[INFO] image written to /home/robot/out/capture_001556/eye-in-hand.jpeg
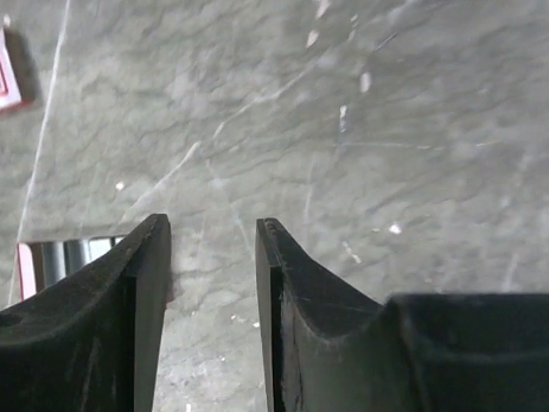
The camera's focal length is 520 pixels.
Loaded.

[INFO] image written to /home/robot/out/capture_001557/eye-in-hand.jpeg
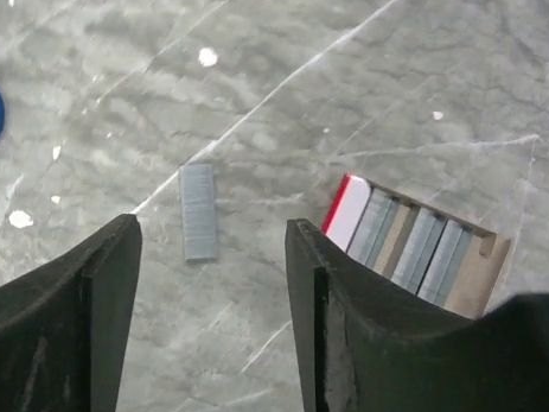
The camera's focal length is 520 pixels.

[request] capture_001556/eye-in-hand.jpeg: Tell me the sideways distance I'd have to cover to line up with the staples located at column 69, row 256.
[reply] 7.8 cm to the left
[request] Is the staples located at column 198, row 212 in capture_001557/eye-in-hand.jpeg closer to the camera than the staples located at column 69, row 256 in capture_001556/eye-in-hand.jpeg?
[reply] yes
